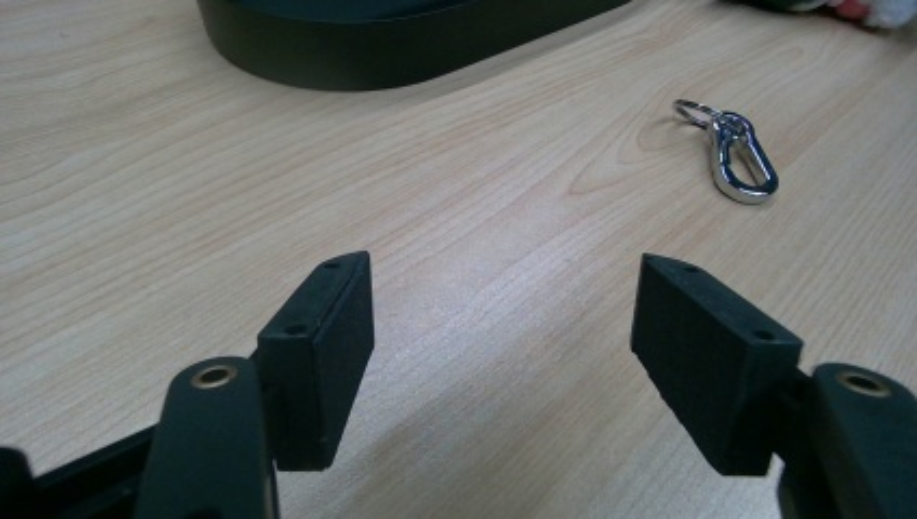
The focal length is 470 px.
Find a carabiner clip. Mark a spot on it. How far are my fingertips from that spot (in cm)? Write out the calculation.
Where the fingertips would meet: pixel (501, 286), depth: about 11.2 cm
Carabiner clip: pixel (729, 128), depth: about 19.5 cm
Ahead = object depth - fingertip depth = 19.5 - 11.2 = 8.3 cm
Right of the fingertips: about 10.4 cm
Down from the fingertips: about -6.1 cm
Straight-line distance = sqrt(ahead^2 + right^2 + down^2) = sqrt(8.3^2 + 10.4^2 + (-6.1)^2) = 14.6 cm
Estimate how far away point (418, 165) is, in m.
0.183
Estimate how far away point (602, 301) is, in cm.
14.8
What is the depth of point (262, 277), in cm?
14.6
